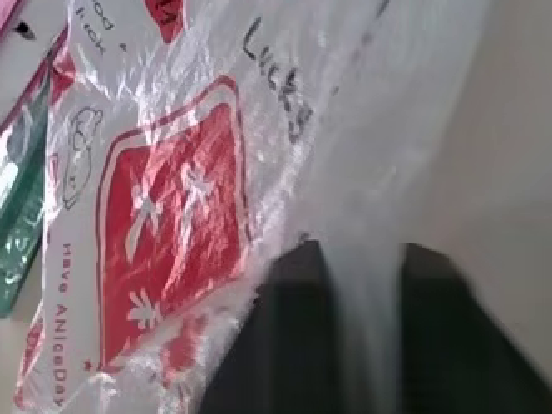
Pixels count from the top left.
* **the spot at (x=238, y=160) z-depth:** 0.142 m
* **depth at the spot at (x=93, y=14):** 0.204 m
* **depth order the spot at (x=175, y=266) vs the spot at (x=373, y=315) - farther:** the spot at (x=175, y=266)
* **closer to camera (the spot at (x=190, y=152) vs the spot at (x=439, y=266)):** the spot at (x=439, y=266)
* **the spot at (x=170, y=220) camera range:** 0.164 m
